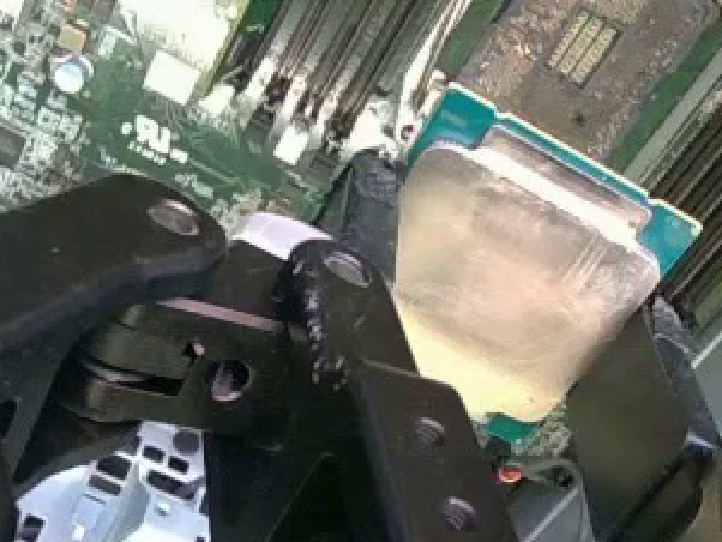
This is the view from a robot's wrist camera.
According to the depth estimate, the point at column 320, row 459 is 89 millimetres from the camera.
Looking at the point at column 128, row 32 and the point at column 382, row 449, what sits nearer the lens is the point at column 382, row 449.
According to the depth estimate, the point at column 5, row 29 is 278 millimetres from the camera.
